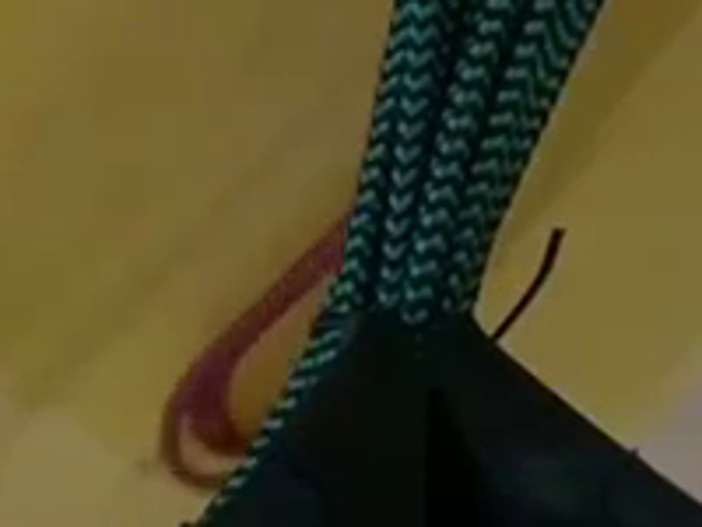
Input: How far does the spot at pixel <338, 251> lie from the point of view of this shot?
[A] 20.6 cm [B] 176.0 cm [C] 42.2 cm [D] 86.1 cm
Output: [A]
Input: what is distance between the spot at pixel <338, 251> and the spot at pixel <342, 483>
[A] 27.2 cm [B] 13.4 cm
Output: [B]
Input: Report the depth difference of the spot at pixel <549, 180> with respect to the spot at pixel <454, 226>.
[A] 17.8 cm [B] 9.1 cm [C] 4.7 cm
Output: [B]
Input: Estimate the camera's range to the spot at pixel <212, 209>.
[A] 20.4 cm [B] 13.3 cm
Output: [A]
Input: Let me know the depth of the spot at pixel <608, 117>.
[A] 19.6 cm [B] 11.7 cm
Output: [A]
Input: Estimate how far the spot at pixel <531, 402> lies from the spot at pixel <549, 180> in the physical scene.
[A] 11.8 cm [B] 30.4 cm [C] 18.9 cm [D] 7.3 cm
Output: [A]
